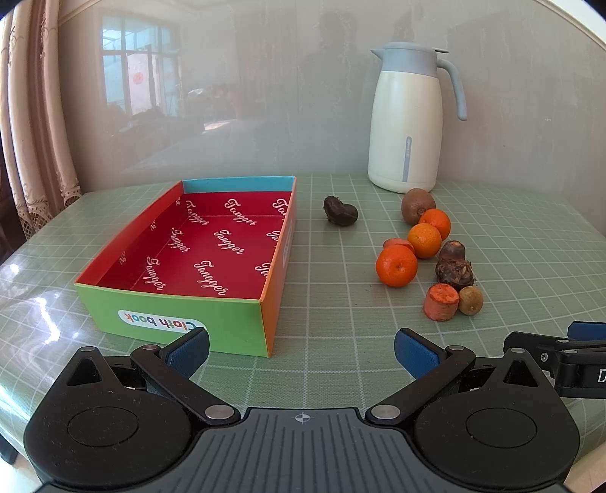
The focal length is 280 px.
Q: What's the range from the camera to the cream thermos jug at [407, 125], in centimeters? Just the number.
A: 38.4
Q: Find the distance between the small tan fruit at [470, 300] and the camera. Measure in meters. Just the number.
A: 0.208
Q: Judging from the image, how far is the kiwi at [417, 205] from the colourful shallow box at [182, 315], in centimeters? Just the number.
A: 29.4
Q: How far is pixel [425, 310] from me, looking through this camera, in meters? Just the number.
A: 0.225
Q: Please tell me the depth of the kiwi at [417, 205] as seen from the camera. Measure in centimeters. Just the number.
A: 33.2
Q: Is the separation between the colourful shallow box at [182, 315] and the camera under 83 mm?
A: no
